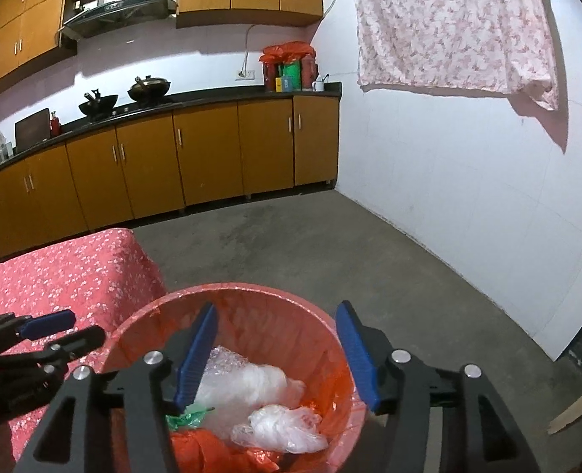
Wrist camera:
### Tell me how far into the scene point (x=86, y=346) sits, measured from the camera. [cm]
Roughly 12.2 cm from the viewpoint.

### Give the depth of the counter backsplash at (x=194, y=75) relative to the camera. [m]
The depth is 1.654 m.

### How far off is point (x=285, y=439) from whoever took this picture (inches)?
Its depth is about 7.0 in.

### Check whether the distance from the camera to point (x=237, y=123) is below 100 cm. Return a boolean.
False

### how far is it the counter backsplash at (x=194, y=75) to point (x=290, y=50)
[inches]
~30.9 in

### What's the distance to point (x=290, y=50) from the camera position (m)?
It's about 1.665 m away.

